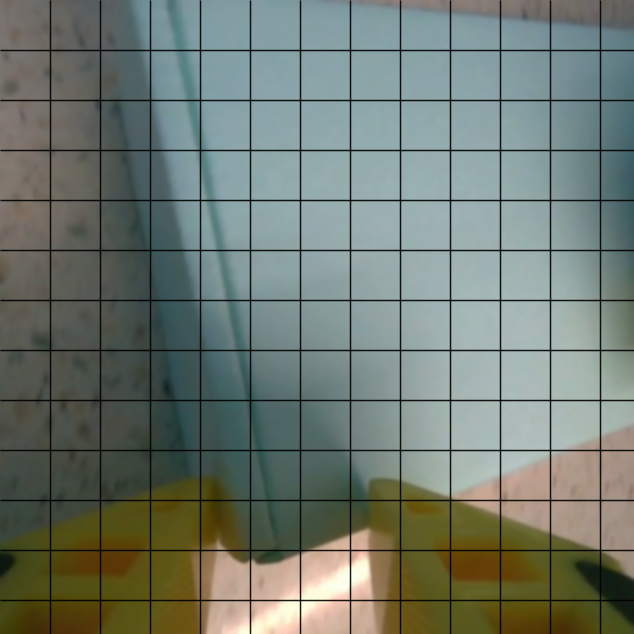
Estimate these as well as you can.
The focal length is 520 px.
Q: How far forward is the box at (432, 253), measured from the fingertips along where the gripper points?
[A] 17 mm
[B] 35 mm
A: B
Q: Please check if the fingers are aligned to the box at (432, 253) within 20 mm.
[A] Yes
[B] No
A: B
